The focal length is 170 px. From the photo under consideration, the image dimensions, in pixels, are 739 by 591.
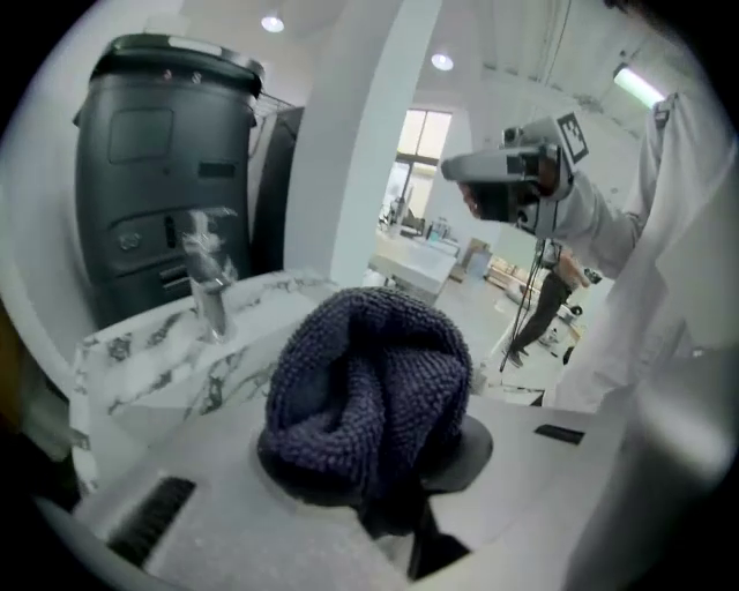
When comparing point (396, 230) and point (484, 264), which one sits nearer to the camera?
point (396, 230)

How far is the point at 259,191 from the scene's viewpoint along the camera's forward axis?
71.1 centimetres

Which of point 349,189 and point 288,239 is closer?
point 349,189

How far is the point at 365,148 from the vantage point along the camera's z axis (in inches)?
14.44

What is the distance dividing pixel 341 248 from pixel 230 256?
0.396 metres

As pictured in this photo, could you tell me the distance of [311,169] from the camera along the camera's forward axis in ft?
1.403

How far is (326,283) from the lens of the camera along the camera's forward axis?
0.353m

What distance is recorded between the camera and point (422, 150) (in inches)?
174.38

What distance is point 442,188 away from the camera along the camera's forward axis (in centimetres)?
398.2

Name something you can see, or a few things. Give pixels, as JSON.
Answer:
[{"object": "faucet", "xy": [208, 283]}, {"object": "bunched dark blue knitted cloth", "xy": [370, 381]}]

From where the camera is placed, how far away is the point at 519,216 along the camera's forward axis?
0.169 m

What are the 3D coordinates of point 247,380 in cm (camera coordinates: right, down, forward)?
(-20.3, 14.6, 24.0)

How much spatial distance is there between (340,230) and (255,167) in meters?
0.735

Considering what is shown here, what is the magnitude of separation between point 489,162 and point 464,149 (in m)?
5.721

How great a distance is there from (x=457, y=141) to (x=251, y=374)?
240.46 inches

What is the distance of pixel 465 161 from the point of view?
0.134 m

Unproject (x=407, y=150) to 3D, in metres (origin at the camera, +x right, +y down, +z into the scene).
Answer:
(1.211, -4.614, 4.634)

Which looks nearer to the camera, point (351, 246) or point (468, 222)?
point (351, 246)
